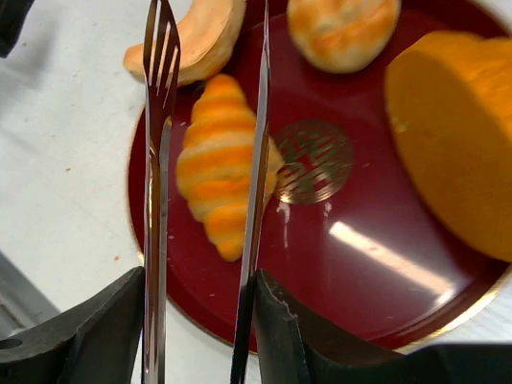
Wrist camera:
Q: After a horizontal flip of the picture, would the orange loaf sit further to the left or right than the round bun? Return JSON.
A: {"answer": "left"}
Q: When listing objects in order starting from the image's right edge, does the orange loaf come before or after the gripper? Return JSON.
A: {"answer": "before"}
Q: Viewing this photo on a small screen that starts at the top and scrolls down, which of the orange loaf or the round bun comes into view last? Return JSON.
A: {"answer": "the orange loaf"}
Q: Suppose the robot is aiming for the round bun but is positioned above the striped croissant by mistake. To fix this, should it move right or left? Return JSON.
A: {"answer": "right"}
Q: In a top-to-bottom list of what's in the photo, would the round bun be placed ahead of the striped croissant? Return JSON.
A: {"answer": "yes"}
